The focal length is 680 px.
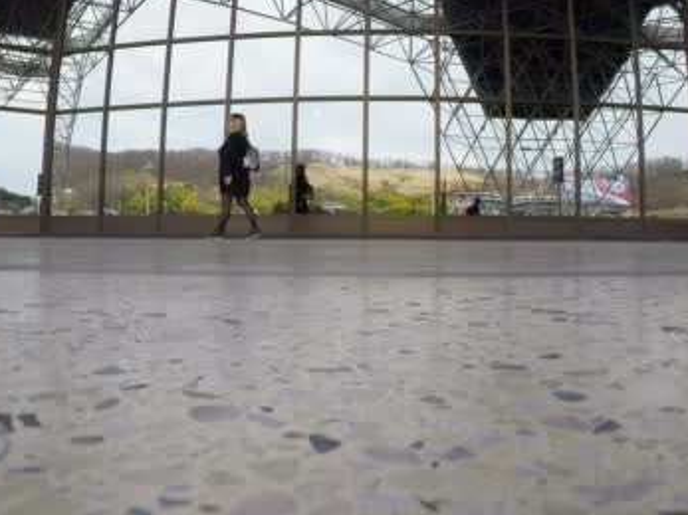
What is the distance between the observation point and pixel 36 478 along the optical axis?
0.33 m

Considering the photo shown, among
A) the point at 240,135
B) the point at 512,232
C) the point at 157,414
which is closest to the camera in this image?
the point at 157,414

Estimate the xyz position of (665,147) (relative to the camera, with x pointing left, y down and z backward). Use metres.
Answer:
(-7.14, -2.45, -14.77)

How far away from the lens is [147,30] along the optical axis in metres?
15.1

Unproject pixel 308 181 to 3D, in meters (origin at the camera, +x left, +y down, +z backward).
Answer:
(0.74, -1.61, -14.52)

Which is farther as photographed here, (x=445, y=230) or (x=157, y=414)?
(x=445, y=230)

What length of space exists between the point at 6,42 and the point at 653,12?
14.8 m

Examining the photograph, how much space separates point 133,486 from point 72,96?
1680cm

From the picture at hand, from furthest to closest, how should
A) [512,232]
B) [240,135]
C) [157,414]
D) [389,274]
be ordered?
[512,232], [240,135], [389,274], [157,414]

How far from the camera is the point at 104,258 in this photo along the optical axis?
3.64 meters

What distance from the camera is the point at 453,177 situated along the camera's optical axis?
14291mm

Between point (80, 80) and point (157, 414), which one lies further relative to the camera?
point (80, 80)

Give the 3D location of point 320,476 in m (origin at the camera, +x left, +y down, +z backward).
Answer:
(0.01, 0.10, -0.33)

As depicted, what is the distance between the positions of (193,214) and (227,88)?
110 inches

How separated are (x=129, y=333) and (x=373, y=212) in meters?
13.7

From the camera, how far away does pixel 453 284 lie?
187 cm

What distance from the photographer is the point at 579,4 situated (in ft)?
49.7

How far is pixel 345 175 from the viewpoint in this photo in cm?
1446

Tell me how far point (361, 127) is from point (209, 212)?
3.75m

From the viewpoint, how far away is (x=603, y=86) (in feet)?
48.7

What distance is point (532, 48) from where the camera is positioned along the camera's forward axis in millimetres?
14886

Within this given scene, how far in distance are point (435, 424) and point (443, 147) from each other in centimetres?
1404

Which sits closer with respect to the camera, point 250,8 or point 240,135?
point 240,135
